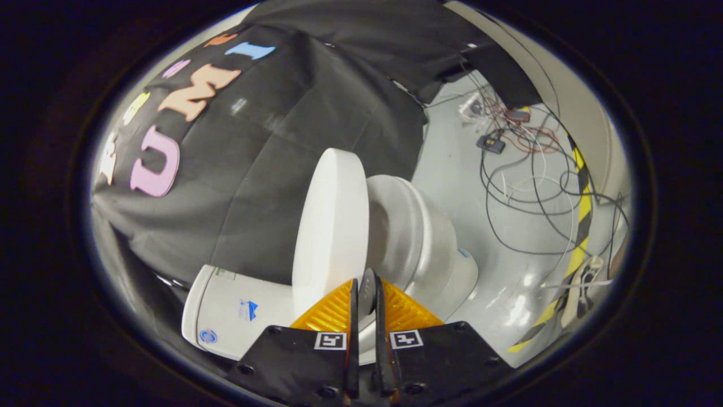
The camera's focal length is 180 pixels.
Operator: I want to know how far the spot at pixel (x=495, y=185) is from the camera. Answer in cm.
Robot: 44.6 cm
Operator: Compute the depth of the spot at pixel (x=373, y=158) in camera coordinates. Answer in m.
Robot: 0.756 m
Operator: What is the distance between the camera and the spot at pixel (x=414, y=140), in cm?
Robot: 82.9 cm
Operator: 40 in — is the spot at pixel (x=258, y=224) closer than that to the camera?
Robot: Yes
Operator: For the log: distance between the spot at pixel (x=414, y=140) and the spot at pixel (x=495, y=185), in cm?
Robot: 51.4 cm
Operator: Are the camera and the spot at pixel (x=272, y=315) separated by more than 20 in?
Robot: No
